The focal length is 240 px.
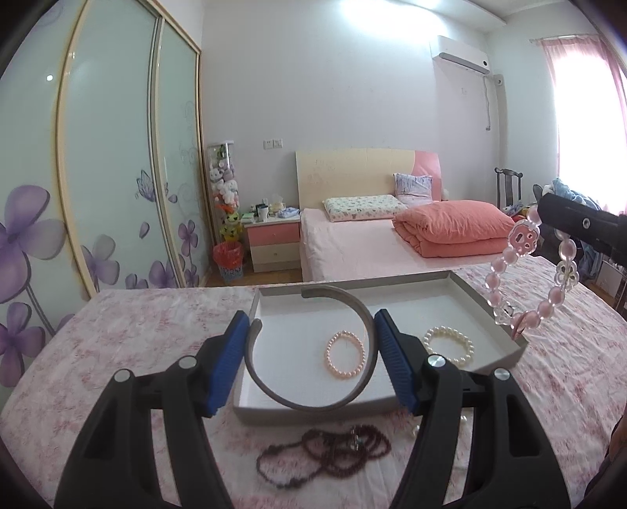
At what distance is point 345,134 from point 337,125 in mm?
116

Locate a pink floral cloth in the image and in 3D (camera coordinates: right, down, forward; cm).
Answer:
(129, 345), at (-27.1, 13.3, 26.2)

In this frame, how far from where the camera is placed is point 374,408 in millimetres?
174

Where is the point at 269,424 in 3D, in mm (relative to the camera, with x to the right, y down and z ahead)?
(-39, 151, 175)

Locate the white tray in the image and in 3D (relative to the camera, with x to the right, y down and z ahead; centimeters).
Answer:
[486,311], at (24.4, 7.8, 26.7)

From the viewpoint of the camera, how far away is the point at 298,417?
0.558 ft

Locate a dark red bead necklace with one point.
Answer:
(325,456)

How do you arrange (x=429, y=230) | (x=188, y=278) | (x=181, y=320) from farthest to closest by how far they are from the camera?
1. (x=188, y=278)
2. (x=429, y=230)
3. (x=181, y=320)

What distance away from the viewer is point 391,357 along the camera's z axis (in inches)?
3.44

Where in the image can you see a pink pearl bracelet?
(345, 354)

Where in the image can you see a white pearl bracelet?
(449, 345)

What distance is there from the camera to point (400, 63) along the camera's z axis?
5.722ft

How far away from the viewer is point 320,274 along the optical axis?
1.11 metres

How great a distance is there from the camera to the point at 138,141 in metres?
0.98

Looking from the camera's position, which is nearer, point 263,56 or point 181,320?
point 181,320

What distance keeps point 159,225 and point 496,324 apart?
160.4 centimetres

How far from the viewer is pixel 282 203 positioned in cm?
207.1

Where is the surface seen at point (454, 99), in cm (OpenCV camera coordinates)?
(158.0, -174.1, 190.8)

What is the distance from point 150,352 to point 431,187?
98.02 inches

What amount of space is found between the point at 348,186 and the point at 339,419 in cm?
212.3

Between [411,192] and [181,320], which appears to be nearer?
[181,320]

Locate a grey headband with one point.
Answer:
(368, 321)

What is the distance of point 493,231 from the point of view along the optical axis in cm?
107.6
